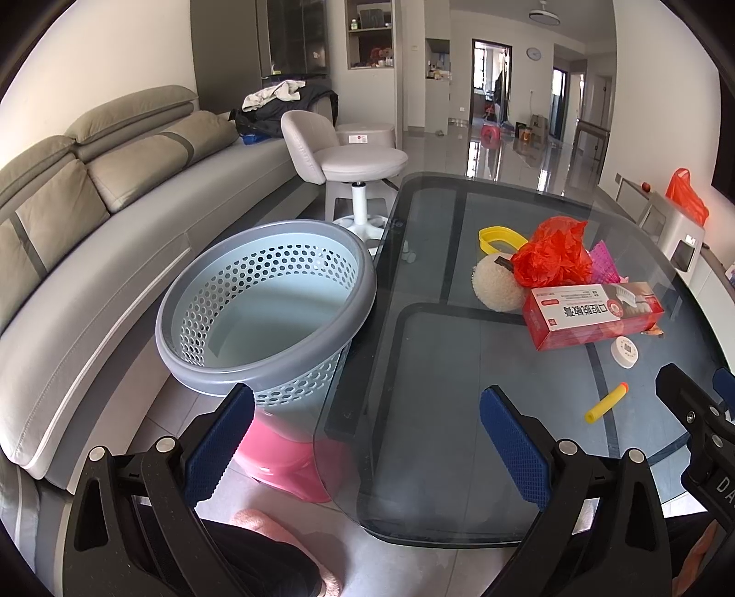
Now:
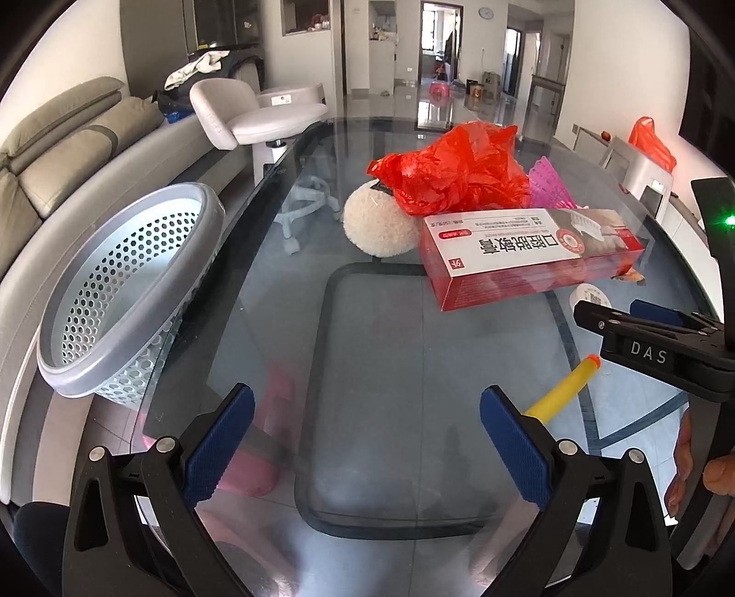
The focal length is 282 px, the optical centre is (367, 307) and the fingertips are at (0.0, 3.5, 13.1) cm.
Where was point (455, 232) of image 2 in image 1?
[550, 301]
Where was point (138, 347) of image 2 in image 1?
[321, 362]
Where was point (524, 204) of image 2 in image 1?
[588, 280]
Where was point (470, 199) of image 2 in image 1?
[557, 277]
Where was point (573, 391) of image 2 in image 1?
[599, 414]
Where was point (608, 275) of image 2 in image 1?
[637, 331]
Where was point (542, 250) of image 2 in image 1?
[598, 314]
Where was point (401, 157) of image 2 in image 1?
[531, 254]
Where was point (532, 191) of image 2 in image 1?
[593, 270]
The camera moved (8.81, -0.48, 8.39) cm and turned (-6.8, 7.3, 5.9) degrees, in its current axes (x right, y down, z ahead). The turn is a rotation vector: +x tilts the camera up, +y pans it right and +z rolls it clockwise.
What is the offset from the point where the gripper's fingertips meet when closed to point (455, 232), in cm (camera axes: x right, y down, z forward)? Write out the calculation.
Same point in image 1: (550, 301)
Lens distortion: too large to triangulate
Depth by eye: about 16.2 cm
Right of the camera: about 5.4 cm
Down from the camera: about -4.6 cm
Offset = (right, down, depth) - fingertips = (5.4, -4.6, 16.2) - (0.0, 3.5, 13.1) = (5.4, -8.1, 3.1) cm
Between the fingers? no
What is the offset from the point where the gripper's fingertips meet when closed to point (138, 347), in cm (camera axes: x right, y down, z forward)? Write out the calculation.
Same point in image 1: (321, 362)
Lens distortion: too large to triangulate
Depth by eye: about 13.8 cm
Right of the camera: about -14.9 cm
Down from the camera: about 2.6 cm
Offset = (right, down, depth) - fingertips = (-14.9, 2.6, 13.8) - (0.0, 3.5, 13.1) = (-14.9, -0.9, 0.7) cm
Between the fingers? no
